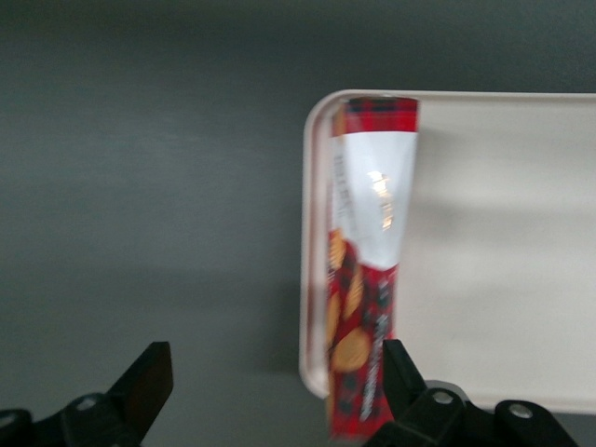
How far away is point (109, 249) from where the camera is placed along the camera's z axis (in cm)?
32.0

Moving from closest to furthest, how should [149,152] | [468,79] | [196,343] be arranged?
[468,79] → [149,152] → [196,343]

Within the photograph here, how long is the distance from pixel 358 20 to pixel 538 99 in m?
0.151

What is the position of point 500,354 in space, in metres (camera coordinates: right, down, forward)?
(0.175, 0.111, 0.315)

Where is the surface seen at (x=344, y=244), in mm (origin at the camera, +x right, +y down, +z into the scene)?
(25, 9, 207)

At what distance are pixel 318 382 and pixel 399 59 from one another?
0.281m

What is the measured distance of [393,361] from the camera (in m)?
0.128

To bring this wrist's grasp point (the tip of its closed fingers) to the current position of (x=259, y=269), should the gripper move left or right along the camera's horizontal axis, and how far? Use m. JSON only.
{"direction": "left", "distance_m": 0.024}

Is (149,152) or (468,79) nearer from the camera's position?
(468,79)

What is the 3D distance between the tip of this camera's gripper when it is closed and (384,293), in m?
0.067

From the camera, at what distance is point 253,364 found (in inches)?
13.13

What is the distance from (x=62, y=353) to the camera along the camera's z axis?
1.124 feet

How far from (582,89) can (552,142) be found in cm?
4.2

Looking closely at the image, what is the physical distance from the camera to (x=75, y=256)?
32.3cm

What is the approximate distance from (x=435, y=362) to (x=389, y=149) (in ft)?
0.750

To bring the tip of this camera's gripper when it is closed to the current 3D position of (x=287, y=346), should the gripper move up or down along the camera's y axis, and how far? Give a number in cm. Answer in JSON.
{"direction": "down", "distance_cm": 5.5}

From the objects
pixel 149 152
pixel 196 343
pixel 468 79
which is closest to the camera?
pixel 468 79

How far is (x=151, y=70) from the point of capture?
28.9cm

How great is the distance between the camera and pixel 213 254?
31.5 centimetres

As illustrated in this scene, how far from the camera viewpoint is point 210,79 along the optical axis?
0.945ft

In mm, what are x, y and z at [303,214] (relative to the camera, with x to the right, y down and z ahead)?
(2, -11, 302)

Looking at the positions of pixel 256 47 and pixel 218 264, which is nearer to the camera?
pixel 256 47

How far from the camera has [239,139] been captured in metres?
0.295

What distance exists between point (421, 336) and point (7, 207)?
15.05 inches

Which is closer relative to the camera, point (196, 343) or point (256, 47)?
point (256, 47)

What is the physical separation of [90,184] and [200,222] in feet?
0.329

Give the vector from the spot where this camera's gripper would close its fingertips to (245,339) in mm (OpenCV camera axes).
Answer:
(-39, 49, 166)
